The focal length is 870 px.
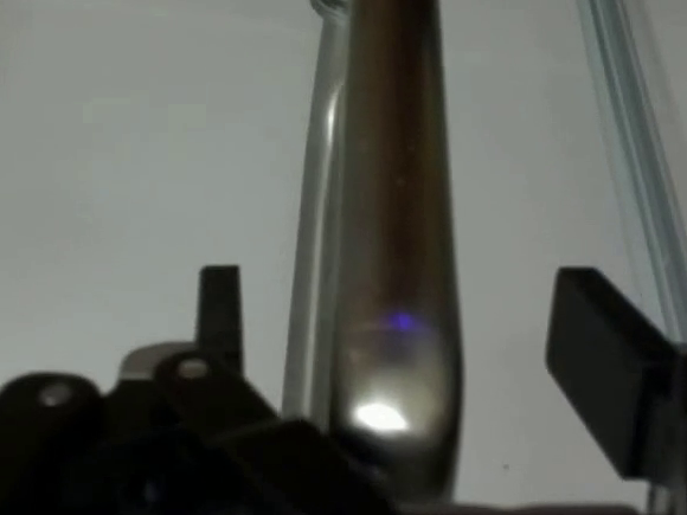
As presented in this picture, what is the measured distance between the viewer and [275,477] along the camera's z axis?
93 millimetres

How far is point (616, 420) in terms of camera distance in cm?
14.6

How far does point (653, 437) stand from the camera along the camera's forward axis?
136 mm

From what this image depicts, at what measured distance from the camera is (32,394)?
0.369ft

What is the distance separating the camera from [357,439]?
0.12 metres

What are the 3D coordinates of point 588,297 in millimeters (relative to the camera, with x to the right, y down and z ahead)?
(42, 7, 157)

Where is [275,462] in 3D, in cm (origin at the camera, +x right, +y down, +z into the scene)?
(-0.8, 2.2, 9.6)

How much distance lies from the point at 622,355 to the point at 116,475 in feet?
0.26

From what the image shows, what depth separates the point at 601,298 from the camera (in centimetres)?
15.5

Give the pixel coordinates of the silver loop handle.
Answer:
(398, 172)

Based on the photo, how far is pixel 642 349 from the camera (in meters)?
0.14

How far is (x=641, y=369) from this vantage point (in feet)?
0.45
